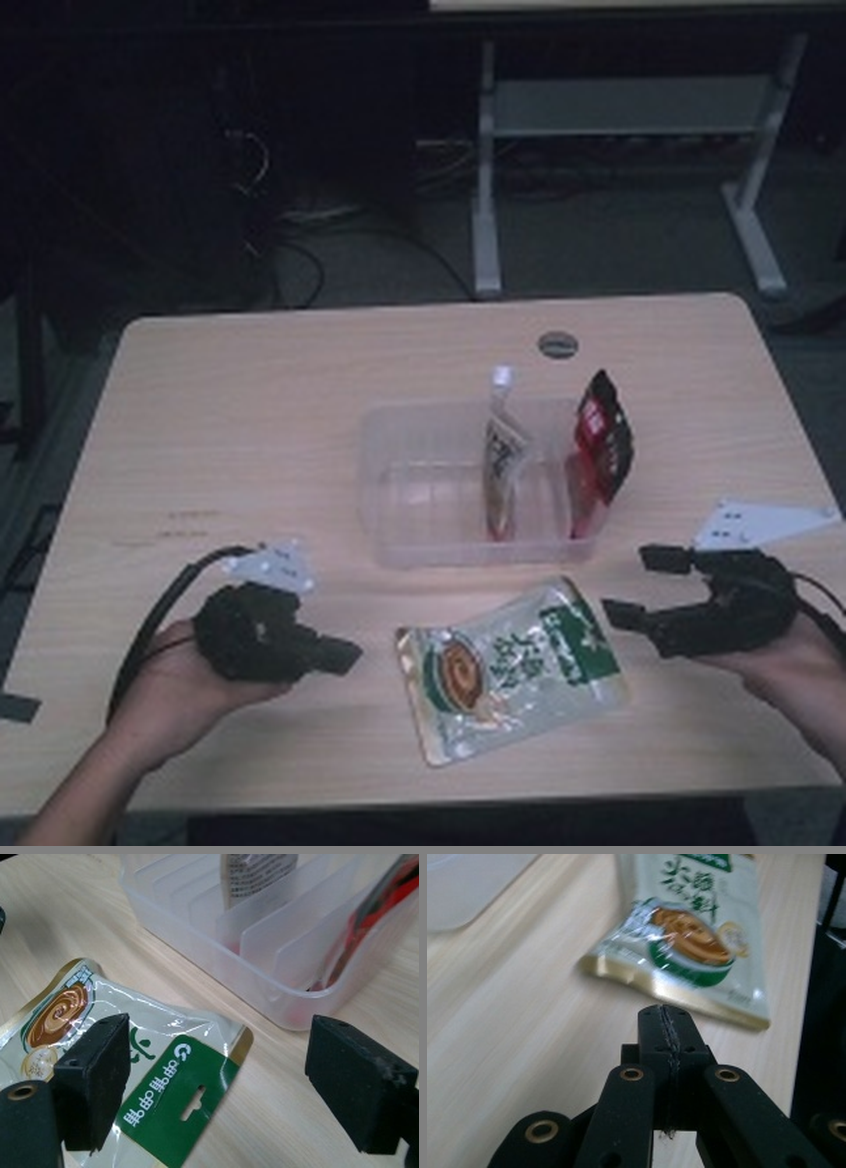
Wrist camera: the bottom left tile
From the camera, how far is the point at (x=152, y=1091), in meters? Answer in JSON.
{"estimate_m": 0.175}
Give the depth of the point at (x=247, y=1017) relative to the camera. Measure in meters. Answer in JSON.
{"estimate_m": 0.213}
What distance is there between the point at (x=117, y=1125) and the point at (x=152, y=1027), in meters? Answer in JSON.
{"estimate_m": 0.068}
closest to cam between the point at (x=192, y=939) and the point at (x=117, y=1125)? Answer in JSON.
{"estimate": "point at (x=117, y=1125)"}
For this image, is the camera closer to the point at (x=388, y=985) or not, when compared with the point at (x=305, y=971)? Answer in JSON.
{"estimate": false}
Compute the depth of the point at (x=152, y=1027) in camera coordinates. Measure in meters. Answer in JSON.
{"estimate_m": 0.200}
How far from the point at (x=388, y=985) is the point at (x=152, y=1091), in meters? Answer in JSON.
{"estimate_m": 0.187}
